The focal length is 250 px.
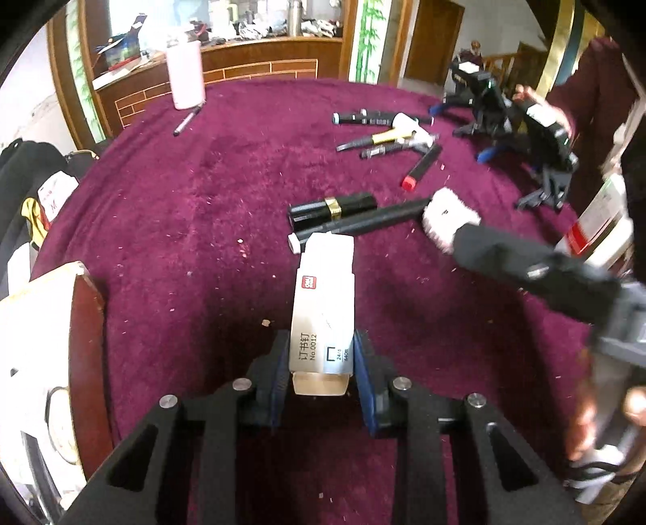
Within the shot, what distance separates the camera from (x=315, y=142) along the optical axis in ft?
0.922

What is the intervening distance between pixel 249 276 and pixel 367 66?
4.406 ft

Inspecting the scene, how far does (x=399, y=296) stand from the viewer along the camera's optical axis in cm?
17.3

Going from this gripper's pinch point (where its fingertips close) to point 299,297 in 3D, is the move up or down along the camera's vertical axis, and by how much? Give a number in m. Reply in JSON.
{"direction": "up", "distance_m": 0.022}

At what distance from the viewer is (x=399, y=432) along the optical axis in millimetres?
63

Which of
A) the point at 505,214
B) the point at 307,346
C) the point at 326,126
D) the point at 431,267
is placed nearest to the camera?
the point at 307,346

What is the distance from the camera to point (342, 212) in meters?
0.195

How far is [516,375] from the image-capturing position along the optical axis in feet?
0.461

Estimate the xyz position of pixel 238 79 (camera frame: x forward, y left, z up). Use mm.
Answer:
(770, 350, 807)

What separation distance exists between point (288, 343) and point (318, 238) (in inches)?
2.51

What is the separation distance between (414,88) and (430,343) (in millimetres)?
4160

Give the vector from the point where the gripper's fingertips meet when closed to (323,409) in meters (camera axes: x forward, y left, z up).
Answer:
(-0.002, -0.001, -0.045)

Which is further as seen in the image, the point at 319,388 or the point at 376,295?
the point at 376,295

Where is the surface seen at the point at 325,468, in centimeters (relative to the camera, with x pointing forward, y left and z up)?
(10.9, -0.2, -11.2)

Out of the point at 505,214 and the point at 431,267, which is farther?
the point at 505,214

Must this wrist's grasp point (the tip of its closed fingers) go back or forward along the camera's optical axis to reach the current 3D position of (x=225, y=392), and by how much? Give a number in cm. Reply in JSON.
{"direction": "back", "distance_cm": 5.8}

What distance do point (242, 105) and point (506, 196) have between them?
453 millimetres

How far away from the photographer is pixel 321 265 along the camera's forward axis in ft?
0.441

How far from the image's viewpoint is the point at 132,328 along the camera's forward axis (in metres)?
0.140

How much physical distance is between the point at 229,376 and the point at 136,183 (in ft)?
0.846

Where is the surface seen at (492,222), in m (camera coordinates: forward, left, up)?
(0.233, -0.197, 0.057)

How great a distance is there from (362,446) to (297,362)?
0.069 m

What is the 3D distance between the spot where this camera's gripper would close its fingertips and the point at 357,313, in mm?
42

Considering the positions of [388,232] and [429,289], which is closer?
[429,289]

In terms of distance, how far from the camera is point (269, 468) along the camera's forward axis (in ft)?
0.347

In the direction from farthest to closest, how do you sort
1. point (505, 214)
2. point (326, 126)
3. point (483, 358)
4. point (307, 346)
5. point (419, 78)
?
point (419, 78), point (326, 126), point (505, 214), point (483, 358), point (307, 346)

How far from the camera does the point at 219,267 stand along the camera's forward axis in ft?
0.572
